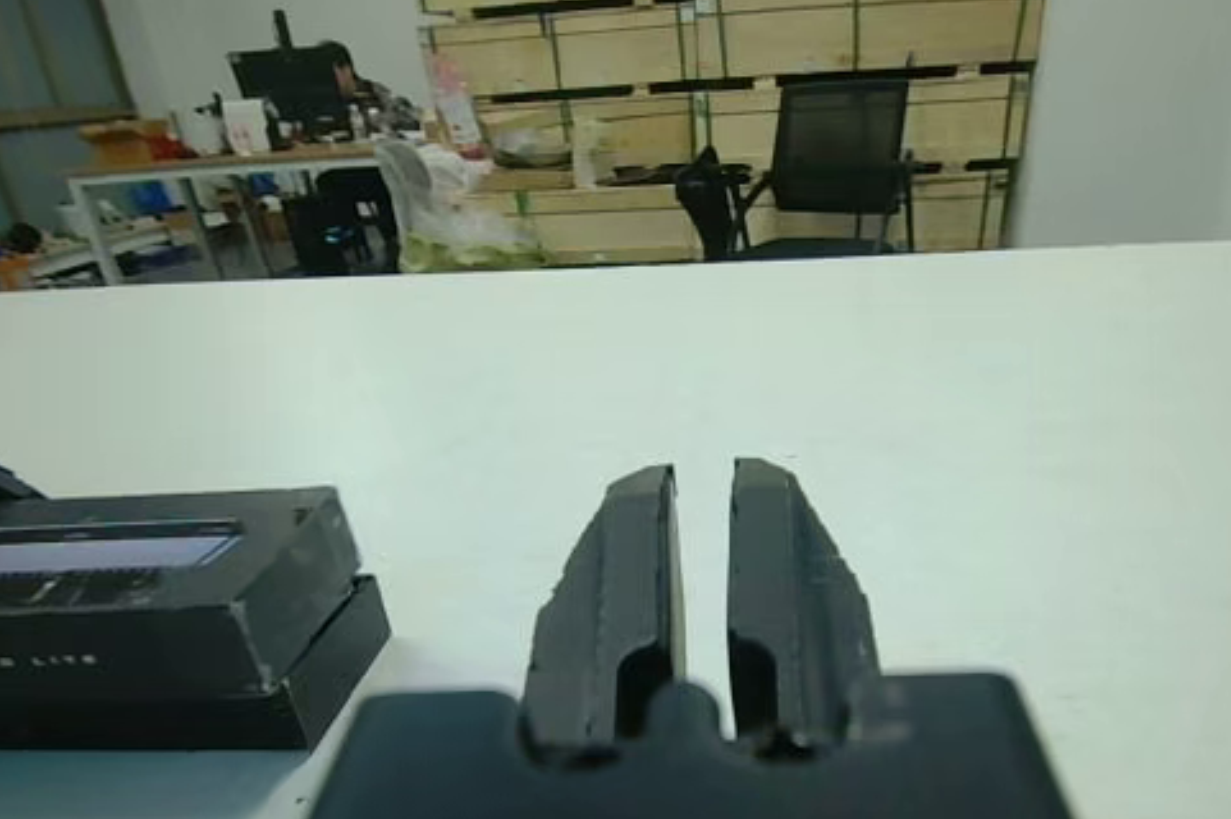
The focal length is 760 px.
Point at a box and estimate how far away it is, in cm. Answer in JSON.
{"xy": [154, 697], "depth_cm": 17.4}
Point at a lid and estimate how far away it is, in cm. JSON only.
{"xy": [101, 577], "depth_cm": 17.1}
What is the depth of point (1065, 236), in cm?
244.7
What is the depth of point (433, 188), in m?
2.433
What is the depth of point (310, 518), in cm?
19.0
